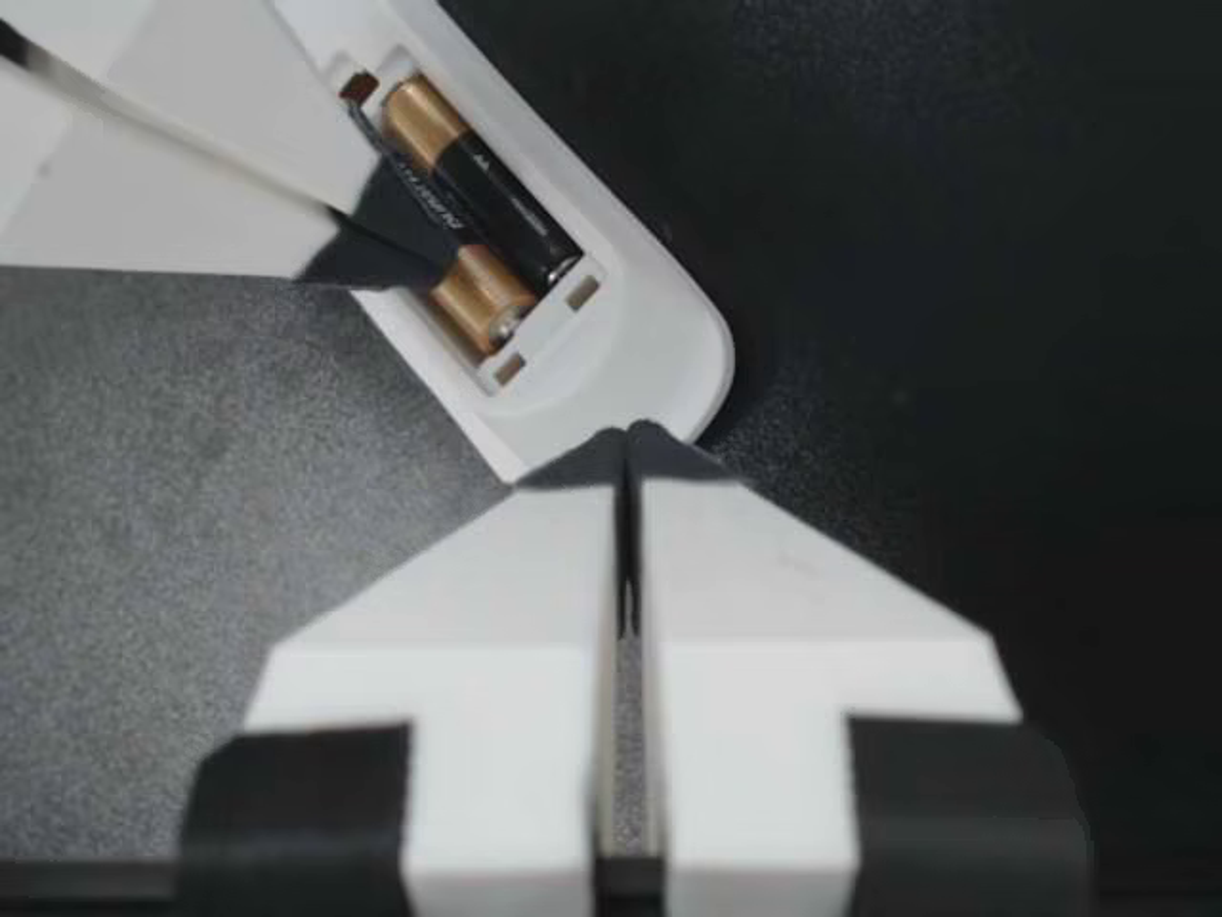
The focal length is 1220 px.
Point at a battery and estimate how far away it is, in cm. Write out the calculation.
Position in the image: (426, 125)
Edges: (460, 199), (501, 162)
Size in pixels = sqrt((501 - 460)^2 + (199 - 162)^2) = 55 px
True size ≈ 1.1 cm
Depth = focal length * true size / size in pixels = 1220 * 1.1 / 55 = 24.4 cm
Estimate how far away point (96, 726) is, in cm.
29.2
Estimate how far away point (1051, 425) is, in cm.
21.6
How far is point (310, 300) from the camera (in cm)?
26.7
